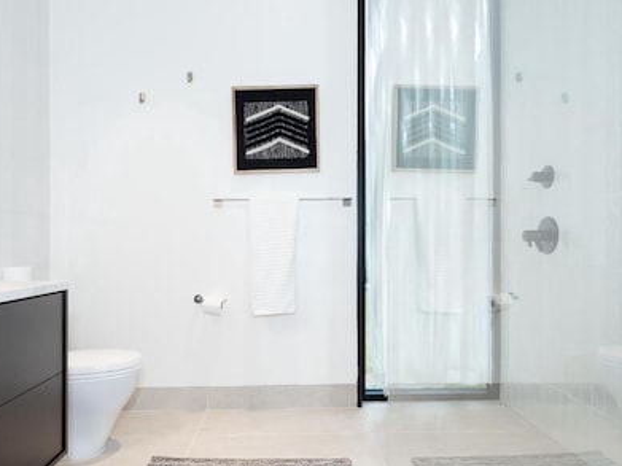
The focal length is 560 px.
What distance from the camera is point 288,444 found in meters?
2.49

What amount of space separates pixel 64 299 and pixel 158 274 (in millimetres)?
1000

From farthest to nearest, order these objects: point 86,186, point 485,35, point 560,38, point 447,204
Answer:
1. point 86,186
2. point 447,204
3. point 485,35
4. point 560,38

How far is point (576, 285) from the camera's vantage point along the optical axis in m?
0.93

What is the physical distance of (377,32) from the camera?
10.1 ft

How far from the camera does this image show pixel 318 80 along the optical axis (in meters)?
3.02

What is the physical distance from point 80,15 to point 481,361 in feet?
8.98

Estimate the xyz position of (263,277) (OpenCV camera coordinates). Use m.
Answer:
(-0.25, 0.23, 2.92)

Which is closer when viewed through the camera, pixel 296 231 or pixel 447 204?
pixel 447 204

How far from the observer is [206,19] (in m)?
2.99

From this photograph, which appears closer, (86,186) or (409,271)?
(409,271)

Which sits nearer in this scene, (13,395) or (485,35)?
(485,35)

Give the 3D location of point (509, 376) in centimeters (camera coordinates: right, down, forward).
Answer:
(40, 29, 116)

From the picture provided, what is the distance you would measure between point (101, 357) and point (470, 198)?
170cm

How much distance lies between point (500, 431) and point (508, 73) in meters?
0.73

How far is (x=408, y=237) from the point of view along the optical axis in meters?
1.75

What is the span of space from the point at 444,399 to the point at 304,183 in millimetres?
1755

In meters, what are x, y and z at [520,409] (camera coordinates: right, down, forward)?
(0.40, 0.34, 1.10)

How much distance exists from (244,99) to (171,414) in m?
1.72

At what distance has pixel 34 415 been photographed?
1.69 meters

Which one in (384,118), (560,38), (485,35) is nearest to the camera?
(560,38)

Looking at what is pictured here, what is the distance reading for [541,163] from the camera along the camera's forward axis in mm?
1048

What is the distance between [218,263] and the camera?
300 cm
